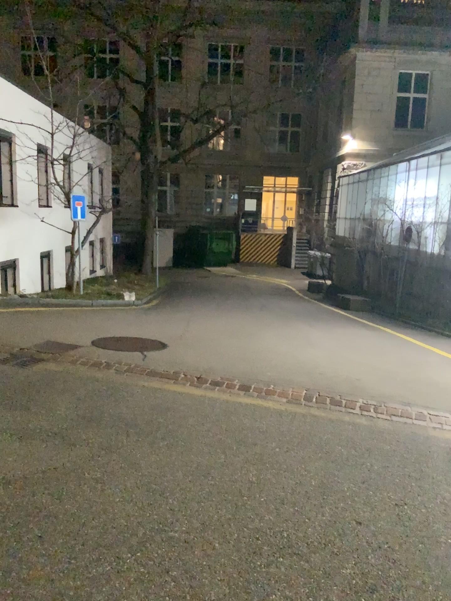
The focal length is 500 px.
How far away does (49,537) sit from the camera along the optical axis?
2.54m

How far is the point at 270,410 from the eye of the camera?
4.50m

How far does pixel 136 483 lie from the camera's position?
10.2 ft

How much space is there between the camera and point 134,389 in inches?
187

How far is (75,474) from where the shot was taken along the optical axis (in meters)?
3.14

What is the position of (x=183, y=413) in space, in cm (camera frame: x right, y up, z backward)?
(-36, -103, -431)

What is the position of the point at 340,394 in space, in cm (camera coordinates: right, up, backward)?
(114, -98, -489)

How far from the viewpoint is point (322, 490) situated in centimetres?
317

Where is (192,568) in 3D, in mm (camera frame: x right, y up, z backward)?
(-153, -1315, -2396)

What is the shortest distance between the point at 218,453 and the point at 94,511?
108cm

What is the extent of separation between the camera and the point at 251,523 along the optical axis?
2.78 m

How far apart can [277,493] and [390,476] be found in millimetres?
861

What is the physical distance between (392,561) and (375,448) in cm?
132

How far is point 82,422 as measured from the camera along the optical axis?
12.8 ft

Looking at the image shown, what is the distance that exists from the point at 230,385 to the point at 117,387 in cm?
110

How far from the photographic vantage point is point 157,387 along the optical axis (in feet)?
16.0
